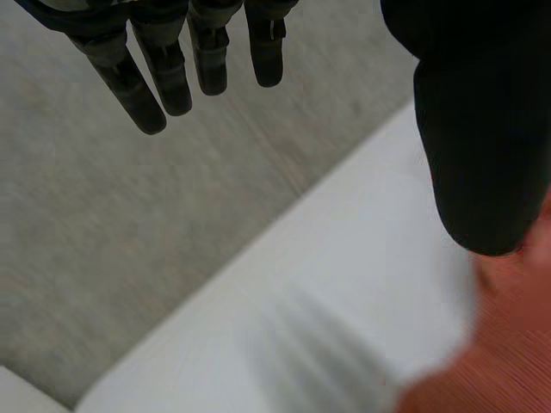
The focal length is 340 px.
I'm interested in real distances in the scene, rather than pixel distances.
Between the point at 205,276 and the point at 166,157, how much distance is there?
23.1 cm

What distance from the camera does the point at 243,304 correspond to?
0.531 meters

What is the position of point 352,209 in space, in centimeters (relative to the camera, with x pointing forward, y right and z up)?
(56.2, 12.7, 0.0)

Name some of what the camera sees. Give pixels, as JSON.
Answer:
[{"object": "towel", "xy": [499, 344]}]

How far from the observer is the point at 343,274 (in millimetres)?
461

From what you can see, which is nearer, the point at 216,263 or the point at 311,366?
the point at 311,366

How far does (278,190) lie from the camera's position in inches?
26.52

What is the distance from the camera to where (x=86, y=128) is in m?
0.530

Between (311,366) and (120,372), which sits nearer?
(311,366)

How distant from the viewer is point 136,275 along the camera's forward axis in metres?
0.594

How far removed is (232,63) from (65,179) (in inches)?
13.35

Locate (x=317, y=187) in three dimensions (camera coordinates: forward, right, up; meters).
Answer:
(0.689, 0.083, 0.045)

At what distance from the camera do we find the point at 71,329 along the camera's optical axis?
1.859 feet

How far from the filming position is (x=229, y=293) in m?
0.571

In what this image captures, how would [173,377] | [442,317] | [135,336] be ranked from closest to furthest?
[442,317] → [173,377] → [135,336]

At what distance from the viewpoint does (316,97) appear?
67.4cm

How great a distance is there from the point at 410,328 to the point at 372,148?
0.421 meters

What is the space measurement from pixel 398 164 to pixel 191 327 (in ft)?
1.469
